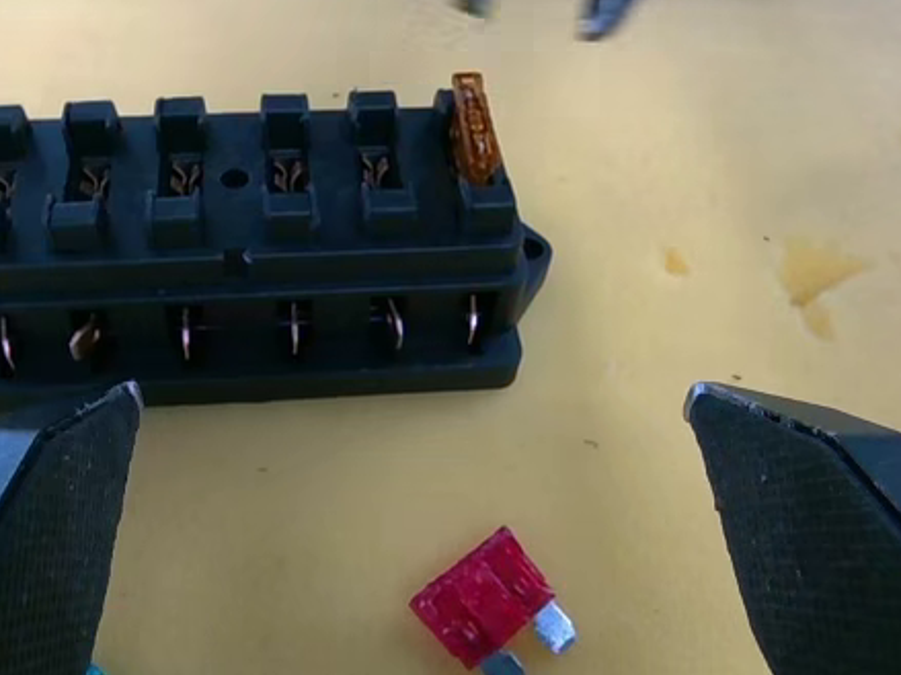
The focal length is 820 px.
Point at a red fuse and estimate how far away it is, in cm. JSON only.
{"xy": [493, 598], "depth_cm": 12.0}
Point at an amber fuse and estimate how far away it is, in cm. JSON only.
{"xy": [477, 130], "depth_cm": 13.6}
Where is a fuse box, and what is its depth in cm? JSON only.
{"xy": [237, 257], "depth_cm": 13.2}
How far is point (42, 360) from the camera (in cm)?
14.0
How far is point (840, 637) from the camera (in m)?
0.072
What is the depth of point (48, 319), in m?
0.136
